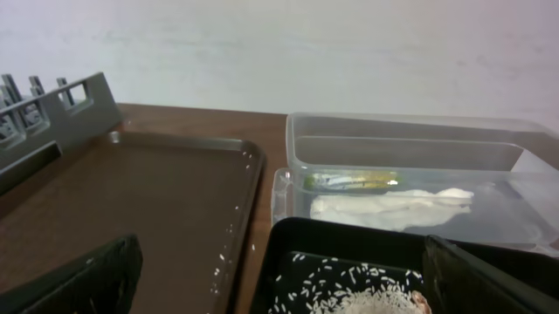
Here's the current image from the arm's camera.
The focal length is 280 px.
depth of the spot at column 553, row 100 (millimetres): 541
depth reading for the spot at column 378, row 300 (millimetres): 252
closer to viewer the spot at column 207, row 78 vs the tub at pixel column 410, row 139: tub at pixel column 410, row 139
